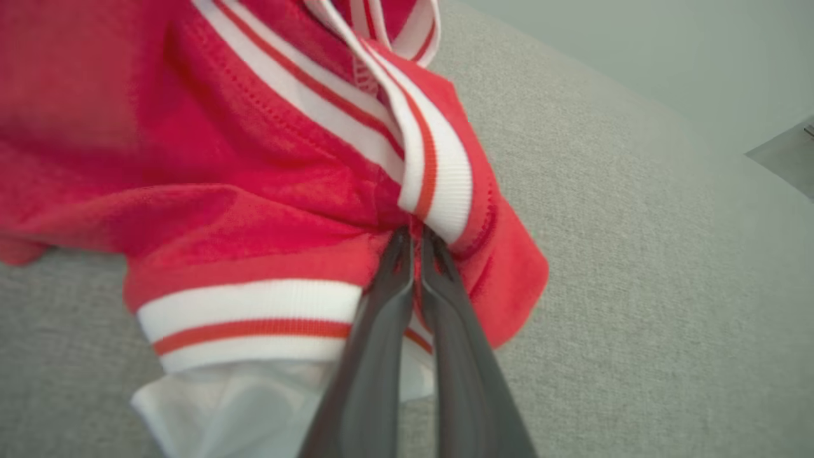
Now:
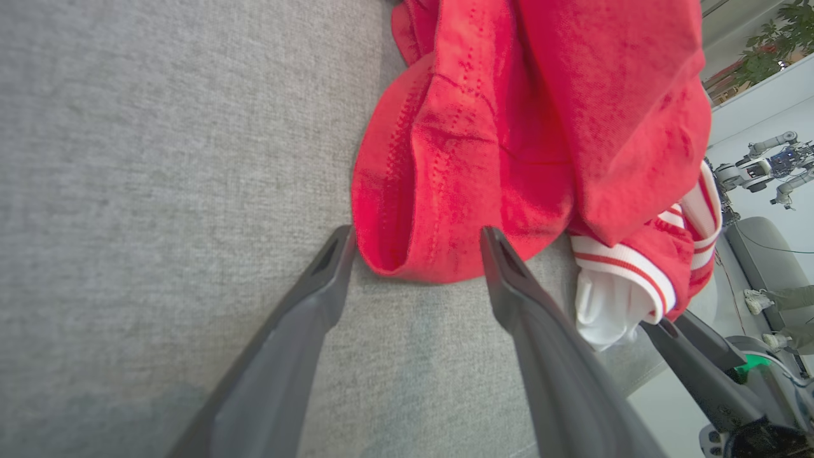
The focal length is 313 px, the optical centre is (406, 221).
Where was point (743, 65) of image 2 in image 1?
out of view
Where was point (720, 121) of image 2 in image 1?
out of view
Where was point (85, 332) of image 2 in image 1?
out of view
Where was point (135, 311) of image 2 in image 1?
out of view
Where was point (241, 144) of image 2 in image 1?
[573, 441]
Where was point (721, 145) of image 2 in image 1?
out of view
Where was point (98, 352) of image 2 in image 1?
out of view
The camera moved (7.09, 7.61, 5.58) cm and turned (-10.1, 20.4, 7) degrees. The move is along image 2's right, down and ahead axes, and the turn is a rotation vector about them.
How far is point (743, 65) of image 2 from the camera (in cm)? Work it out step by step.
Match in image 1: out of view, so can't triangulate
Estimated depth ≈ 274.4 cm
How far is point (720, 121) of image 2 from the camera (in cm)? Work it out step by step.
Match in image 1: out of view, so can't triangulate
Estimated depth ≈ 237.3 cm
